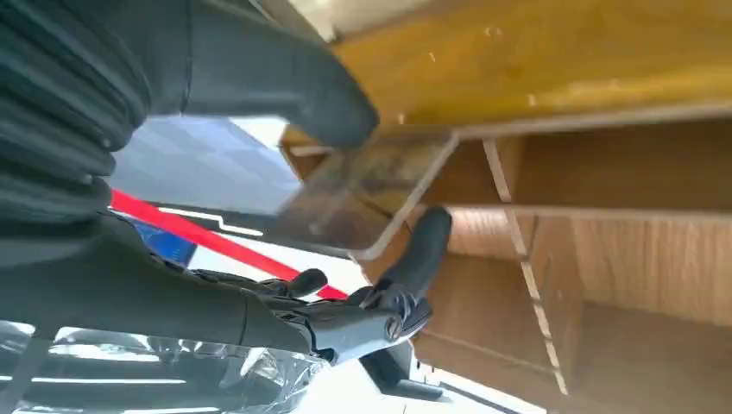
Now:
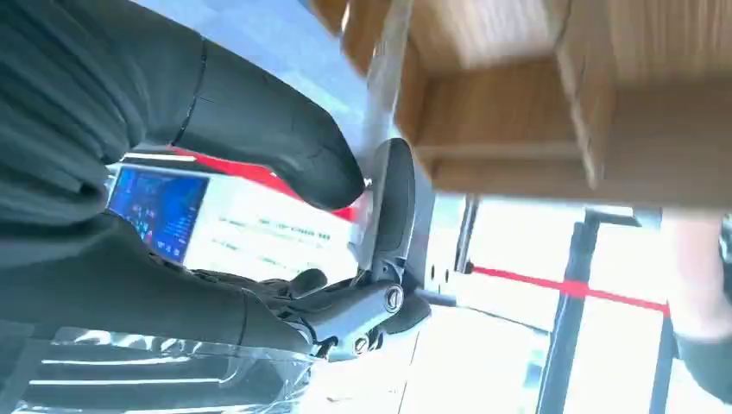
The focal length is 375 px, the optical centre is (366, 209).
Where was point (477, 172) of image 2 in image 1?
[456, 348]
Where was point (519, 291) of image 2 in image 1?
hidden
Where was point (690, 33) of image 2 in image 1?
[644, 276]
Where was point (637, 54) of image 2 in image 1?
[601, 279]
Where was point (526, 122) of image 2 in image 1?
[501, 321]
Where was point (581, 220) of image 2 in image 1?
hidden
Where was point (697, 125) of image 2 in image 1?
[657, 354]
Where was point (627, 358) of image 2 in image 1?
out of view
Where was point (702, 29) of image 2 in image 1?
[653, 277]
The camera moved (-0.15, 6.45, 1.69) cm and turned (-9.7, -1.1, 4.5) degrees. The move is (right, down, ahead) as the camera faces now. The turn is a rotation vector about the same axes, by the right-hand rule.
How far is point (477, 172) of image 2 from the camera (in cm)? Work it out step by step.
In image 1: (456, 348)
Lens distortion: small
Corrected for the turn = (456, 348) rotated by (9.7, 1.1, -4.5) degrees = (467, 273)
Disparity in y = 273 − 172 = 101 px
Pixels from centre = 273 − 209 = 64 px
Depth = (focal length × move down − pixels from centre × move ahead) ÷ disparity = (375 × 6.45 − 64 × 1.69) ÷ 101 = (2418.75 − 108.16) ÷ 101 = 2310.59 ÷ 101 = 22.9 cm
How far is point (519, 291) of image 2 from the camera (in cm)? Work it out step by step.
In image 1: hidden, so can't triangulate
Depth ≈ 333.7 cm
